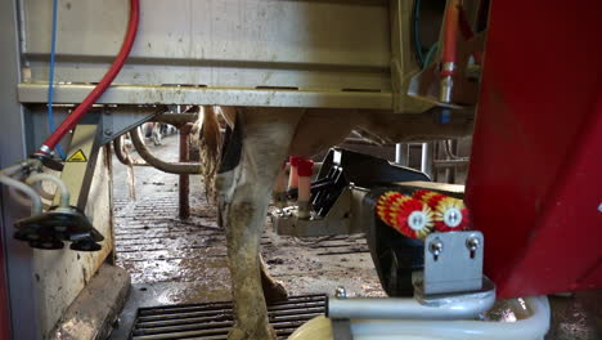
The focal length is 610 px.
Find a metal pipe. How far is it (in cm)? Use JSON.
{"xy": [408, 308], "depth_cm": 143.2}
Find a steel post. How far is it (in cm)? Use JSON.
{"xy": [184, 177], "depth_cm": 442.2}
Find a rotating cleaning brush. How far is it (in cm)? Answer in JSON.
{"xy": [405, 214], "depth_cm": 140.4}
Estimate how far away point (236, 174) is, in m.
2.307
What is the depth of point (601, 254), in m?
1.456
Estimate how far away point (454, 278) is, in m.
1.429
